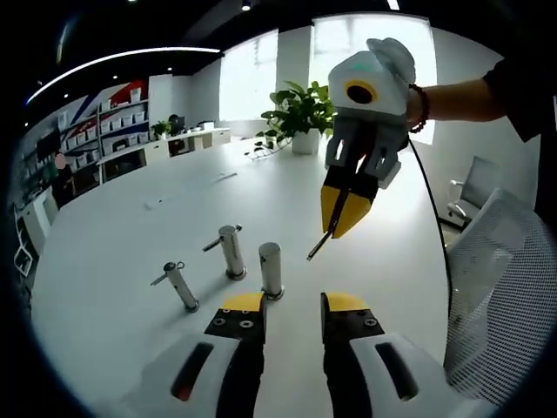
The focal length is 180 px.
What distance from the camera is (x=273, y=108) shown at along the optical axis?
2.93 metres

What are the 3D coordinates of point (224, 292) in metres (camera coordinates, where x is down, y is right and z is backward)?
(0.092, -0.075, -0.187)

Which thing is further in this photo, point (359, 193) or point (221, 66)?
point (221, 66)

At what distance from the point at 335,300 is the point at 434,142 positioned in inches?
99.60

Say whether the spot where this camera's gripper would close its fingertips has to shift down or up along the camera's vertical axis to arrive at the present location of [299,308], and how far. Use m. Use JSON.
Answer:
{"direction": "down", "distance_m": 0.043}

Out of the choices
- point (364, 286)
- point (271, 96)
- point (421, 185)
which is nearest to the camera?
point (364, 286)

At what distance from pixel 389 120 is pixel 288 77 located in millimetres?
3015

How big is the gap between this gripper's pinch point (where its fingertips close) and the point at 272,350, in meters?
0.07

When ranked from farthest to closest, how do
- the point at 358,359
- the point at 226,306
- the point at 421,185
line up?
the point at 421,185, the point at 226,306, the point at 358,359

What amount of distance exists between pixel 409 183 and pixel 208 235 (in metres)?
0.67

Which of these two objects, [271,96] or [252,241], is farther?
[271,96]

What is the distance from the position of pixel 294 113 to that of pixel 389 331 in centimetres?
81.1

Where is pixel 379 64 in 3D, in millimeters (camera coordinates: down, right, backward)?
(-117, 71, -98)

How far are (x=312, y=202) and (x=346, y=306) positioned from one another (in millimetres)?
320

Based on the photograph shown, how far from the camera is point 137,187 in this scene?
1.534 feet

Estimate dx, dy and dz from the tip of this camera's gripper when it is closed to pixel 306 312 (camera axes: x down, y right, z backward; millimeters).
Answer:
(45, 14, -55)

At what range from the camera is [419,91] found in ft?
0.48

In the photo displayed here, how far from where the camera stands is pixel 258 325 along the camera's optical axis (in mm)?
70

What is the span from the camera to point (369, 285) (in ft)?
0.66

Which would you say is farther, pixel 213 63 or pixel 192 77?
pixel 192 77

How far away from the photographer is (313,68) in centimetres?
215.8

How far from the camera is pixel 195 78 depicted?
3.83 m

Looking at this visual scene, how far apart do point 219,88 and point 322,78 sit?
2.72 m

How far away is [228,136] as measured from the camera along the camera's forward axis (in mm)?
3178

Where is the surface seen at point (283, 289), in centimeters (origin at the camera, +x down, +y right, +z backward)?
(8.7, -0.7, -19.4)

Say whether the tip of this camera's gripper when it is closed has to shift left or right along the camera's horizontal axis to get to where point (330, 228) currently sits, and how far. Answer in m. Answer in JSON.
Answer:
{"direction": "right", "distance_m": 0.036}

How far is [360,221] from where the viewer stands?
0.33 metres
